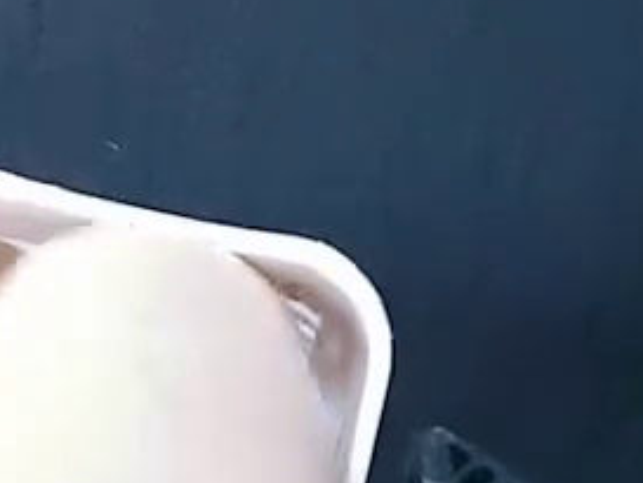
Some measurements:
pixel x=31, y=236 distance from viewpoint = 19 cm.
distance pixel x=479, y=203 to pixel x=538, y=208 = 2 cm.
estimated depth of pixel x=420, y=371 = 32 cm.
pixel x=208, y=194 distance from lens = 33 cm.
pixel x=538, y=208 depth from viewpoint = 33 cm.
estimated depth of pixel x=401, y=331 = 32 cm.
